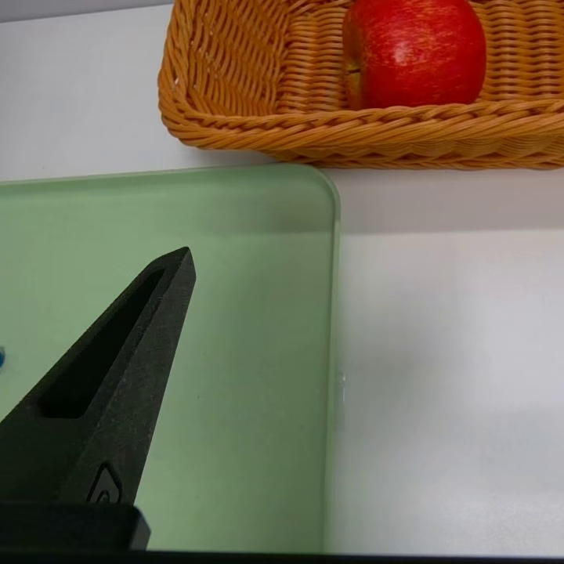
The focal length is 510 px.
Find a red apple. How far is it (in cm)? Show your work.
Position in the image: (413, 40)
Edges: (344, 54), (486, 54)
Size in the image = 486 − 344 = 142 px
Actual size ≈ 7.4 cm
Depth = focal length × actual size ÷ size in the image = 510 × 7.4 ÷ 142 = 26.6 cm
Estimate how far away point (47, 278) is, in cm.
33.3
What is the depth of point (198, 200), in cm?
33.6
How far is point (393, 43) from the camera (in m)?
0.25
